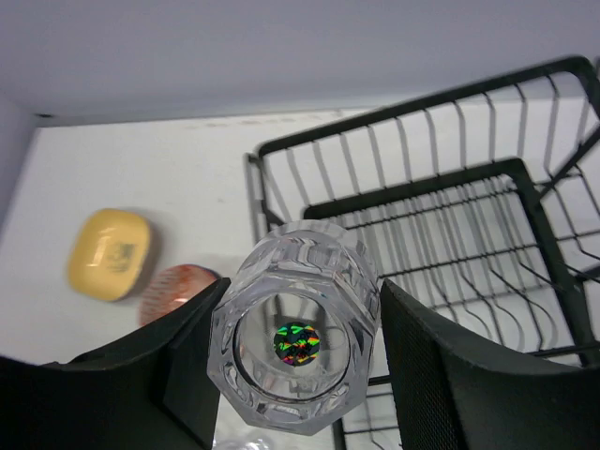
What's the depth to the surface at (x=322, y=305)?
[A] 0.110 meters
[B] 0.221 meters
A
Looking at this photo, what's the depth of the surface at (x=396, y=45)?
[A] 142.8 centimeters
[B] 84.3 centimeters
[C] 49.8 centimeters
C
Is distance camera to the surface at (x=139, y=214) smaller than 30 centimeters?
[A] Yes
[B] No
B
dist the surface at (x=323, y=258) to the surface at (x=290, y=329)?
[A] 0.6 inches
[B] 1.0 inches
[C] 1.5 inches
B
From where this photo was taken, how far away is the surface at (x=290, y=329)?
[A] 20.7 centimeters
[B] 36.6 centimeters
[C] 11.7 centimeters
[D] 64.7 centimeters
C
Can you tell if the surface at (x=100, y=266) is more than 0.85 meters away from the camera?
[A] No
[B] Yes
A
